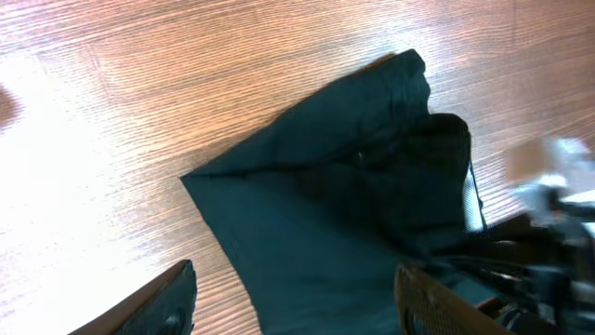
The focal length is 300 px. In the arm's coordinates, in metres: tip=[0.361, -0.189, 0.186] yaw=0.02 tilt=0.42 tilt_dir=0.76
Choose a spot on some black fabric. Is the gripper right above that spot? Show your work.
Black fabric: pixel (329, 198)
Where the gripper would land: (230, 167)
Offset right in the image ≈ 0.100 m
Offset up in the image ≈ -0.037 m
Image right, in the arm's axes = (cos(yaw), sin(yaw)) = (cos(0.02), sin(0.02)) = (1.000, 0.020)
Image up, in the arm's axes = (-sin(yaw), cos(yaw)) = (-0.020, 1.000)
Move = offset right * image right + offset up * image up = 0.100 * (1.000, 0.020) + (-0.037) * (-0.020, 1.000) = (0.101, -0.035) m
Goal = tip + move = (0.361, -0.189) + (0.101, -0.035) = (0.462, -0.224) m
Distance to move = sqrt(0.101^2 + (-0.035)^2) = 0.107 m
Lined up (within 0.02 m)? 0.107 >= 0.02, so no
